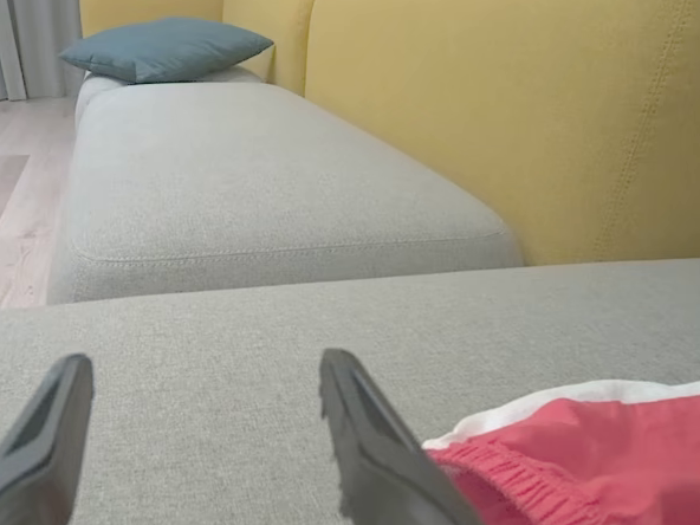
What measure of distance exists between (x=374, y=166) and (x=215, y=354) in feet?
1.83

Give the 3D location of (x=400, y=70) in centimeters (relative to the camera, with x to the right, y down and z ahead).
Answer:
(8.3, -34.6, 113.3)

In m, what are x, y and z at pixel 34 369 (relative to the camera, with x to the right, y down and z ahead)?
(-0.193, 0.065, 0.323)

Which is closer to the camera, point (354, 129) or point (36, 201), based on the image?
point (354, 129)

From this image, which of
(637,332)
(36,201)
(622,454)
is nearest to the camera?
(622,454)

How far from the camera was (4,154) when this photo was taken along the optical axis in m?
2.12

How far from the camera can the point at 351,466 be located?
0.276 feet

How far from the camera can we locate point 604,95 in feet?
2.33

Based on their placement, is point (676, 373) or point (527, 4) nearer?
point (676, 373)

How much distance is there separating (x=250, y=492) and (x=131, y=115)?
1.02 m

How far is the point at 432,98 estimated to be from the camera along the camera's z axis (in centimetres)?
102.8

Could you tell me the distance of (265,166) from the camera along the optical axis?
0.79m

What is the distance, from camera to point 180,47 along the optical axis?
161.8cm

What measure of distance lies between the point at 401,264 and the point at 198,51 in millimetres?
1218

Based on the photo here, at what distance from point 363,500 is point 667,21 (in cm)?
70.6

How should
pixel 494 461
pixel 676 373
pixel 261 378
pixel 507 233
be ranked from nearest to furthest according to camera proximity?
pixel 494 461 → pixel 261 378 → pixel 676 373 → pixel 507 233

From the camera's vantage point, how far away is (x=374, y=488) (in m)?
0.08

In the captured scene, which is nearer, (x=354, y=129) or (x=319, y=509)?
(x=319, y=509)

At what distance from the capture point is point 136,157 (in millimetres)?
834

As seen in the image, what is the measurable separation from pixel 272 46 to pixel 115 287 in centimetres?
144.0

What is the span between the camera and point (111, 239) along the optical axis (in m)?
0.61

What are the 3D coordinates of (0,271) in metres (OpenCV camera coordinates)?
(-0.811, 0.012, 1.219)

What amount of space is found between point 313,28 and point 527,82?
0.90 m
